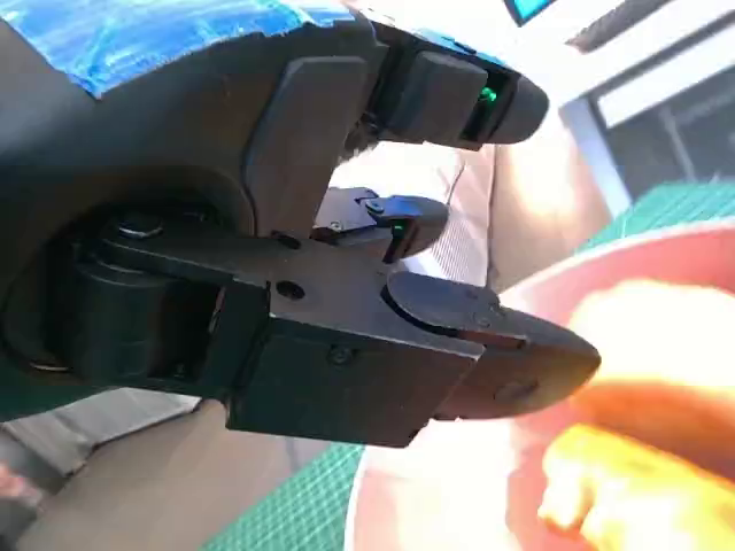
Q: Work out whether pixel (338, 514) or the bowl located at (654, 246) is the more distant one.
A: Pixel (338, 514), by depth.
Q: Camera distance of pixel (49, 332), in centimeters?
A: Its depth is about 6.1 centimeters.
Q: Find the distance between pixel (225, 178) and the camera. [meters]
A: Maybe 0.066 meters.
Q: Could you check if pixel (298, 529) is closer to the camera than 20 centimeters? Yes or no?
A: no
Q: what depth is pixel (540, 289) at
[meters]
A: 0.216 meters from the camera.
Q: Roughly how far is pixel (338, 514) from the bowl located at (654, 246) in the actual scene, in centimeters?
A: About 25.0 centimeters, straight-line.
